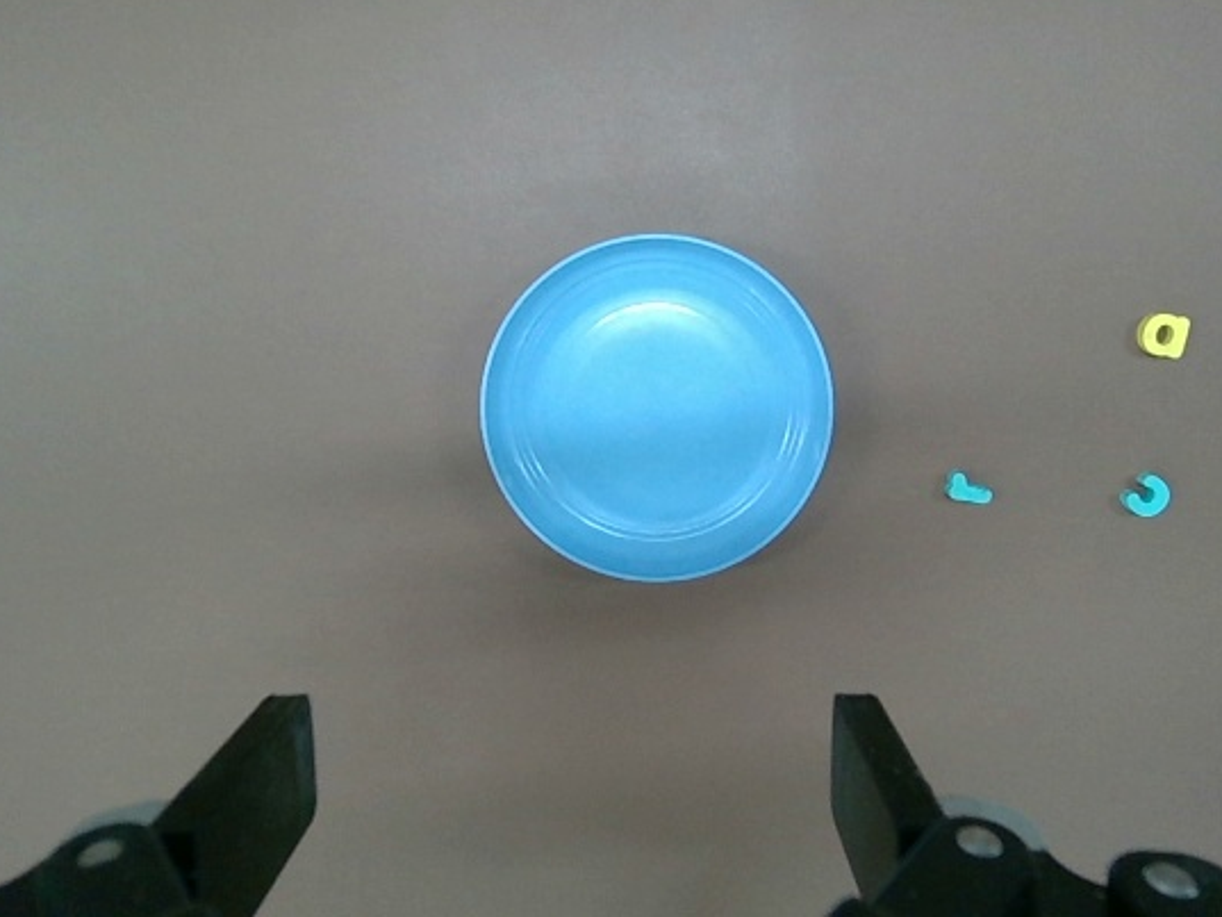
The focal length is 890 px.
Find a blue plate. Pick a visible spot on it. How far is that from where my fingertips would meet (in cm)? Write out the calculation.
Where the fingertips would meet: at (575, 714), depth ≈ 16.4 cm
Blue plate: at (656, 381), depth ≈ 51.2 cm
Ahead = object depth − fingertip depth = 51.2 − 16.4 = 34.8 cm
Right of the fingertips ≈ 2.5 cm
Down from the fingertips ≈ -6.2 cm
Straight-line distance = √(ahead² + right² + down²) = √(34.8² + 2.5² + (-6.2)²) = 35.4 cm
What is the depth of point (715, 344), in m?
0.508
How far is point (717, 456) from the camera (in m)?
0.516
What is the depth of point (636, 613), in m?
0.535
